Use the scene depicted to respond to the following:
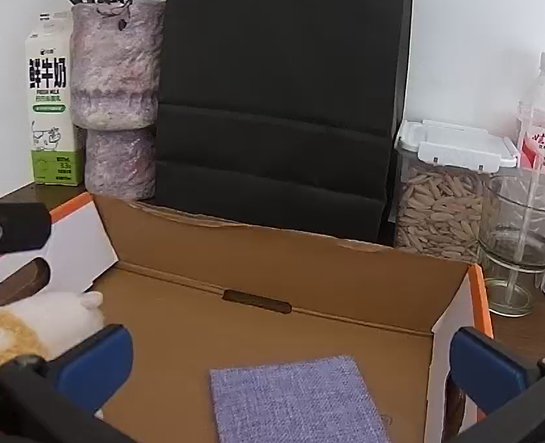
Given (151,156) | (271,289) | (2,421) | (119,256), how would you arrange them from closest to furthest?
(2,421) < (271,289) < (119,256) < (151,156)

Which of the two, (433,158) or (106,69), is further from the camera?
(106,69)

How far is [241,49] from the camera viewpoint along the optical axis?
0.466 metres

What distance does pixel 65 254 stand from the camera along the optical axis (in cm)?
37.9

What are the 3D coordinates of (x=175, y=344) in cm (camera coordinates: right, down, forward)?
(-7.2, 9.1, 34.9)

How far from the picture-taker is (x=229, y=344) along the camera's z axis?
1.158 ft

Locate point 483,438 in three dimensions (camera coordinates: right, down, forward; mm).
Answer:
(31, 32, 63)

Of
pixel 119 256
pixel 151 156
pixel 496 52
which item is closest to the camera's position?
pixel 119 256

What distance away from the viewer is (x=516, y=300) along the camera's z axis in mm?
391

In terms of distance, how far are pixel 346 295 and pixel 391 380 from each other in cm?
8.2

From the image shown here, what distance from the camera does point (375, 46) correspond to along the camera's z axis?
41.1 cm

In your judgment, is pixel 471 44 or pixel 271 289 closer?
pixel 271 289

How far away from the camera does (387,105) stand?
1.395 ft

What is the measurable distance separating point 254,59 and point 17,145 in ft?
1.725

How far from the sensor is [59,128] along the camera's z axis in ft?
1.962

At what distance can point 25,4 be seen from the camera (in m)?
0.659

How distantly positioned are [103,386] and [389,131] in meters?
0.377

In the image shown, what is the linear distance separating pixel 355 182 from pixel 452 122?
15.6 cm

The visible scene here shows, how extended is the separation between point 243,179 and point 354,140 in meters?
0.127

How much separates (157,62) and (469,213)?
0.378m

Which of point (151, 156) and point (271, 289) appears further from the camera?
point (151, 156)

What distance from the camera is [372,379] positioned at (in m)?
0.322

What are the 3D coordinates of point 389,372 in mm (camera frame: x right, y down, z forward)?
(82, 107, 328)
